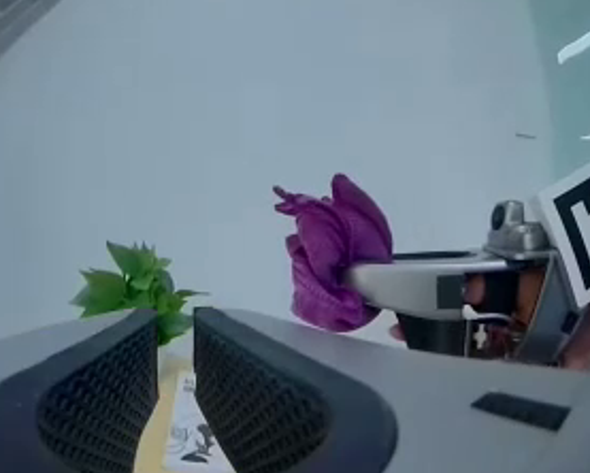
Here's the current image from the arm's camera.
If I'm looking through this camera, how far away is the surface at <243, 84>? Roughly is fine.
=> 1.01 metres
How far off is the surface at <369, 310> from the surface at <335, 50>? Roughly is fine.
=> 1.03 metres
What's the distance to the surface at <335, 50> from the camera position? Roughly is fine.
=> 1.00 metres
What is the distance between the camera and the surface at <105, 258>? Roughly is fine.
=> 1.07 metres
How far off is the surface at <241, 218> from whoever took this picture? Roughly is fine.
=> 1.06 metres
